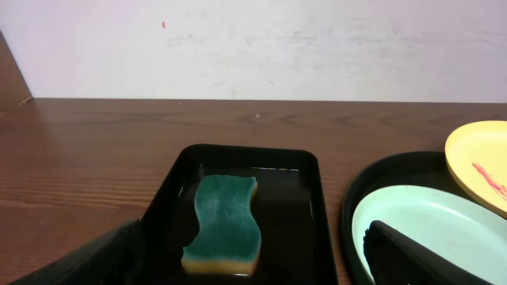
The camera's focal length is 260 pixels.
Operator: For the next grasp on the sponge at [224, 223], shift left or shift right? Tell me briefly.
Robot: The sponge at [224, 223] lies to the gripper's left.
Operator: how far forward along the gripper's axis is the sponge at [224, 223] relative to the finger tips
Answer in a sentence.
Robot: The along-axis distance from the fingertips to the sponge at [224, 223] works out to 5 inches.
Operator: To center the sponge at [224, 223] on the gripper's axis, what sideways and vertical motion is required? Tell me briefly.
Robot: The gripper should go 1 inch left and 5 inches down.
